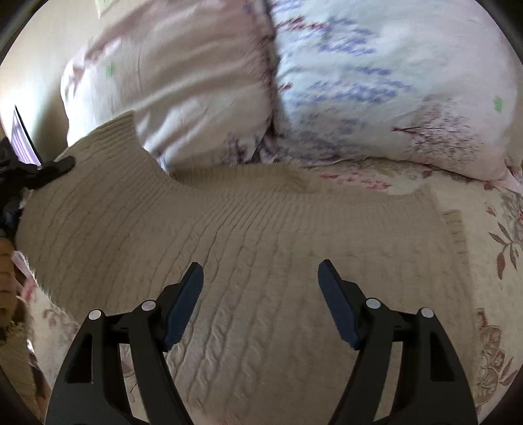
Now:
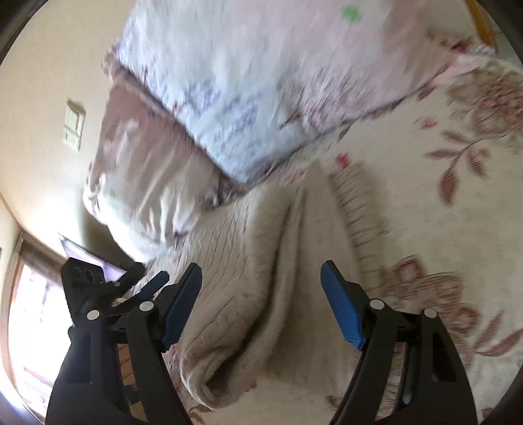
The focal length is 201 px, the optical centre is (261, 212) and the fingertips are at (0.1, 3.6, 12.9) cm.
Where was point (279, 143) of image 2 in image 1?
[381, 141]
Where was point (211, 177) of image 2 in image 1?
[262, 123]
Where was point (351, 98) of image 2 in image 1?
[458, 153]
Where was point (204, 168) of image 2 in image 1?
[261, 107]
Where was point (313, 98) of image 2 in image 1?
[437, 130]
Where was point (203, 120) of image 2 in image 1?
[322, 57]
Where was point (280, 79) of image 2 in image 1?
[432, 95]
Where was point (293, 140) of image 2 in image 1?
[394, 149]
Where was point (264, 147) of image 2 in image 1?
[362, 135]
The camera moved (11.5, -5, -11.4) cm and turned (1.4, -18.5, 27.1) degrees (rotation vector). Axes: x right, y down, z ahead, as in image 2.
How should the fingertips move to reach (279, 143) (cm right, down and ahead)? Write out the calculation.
In image 1: (381, 141)
Lens distortion: too large to triangulate
Depth ≈ 26.4 cm
Right of the camera ≈ 2.6 cm
Down from the camera ≈ -9.6 cm
From the fingertips = (right, down, depth) − fingertips = (2.6, -9.6, 26.4) − (0.1, 3.6, 12.9) = (2.5, -13.2, 13.5) cm
Between the fingers? no
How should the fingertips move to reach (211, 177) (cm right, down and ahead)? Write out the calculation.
In image 1: (262, 123)
Lens distortion: small
With the camera's turn undone = (262, 123) rotated by (-1.4, 18.5, -27.1) degrees = (285, 121)
Parallax in x = 285 − 211 = 74 px
Pixels from centre = 285 − 261 = 24 px
Depth = (focal length × move right − pixels from centre × move ahead) / parallax = (201 × 11.5 − 24 × (-11.4)) / 74 = (2311.5 − (-273.6)) / 74 = 2585.1 / 74 = 34.9 cm
Right of the camera ≈ -9.0 cm
Down from the camera ≈ -6.4 cm
From the fingertips = (right, down, depth) − fingertips = (-9.0, -6.4, 34.9) − (0.1, 3.6, 12.9) = (-9.1, -10.0, 22.0) cm
Between the fingers? no
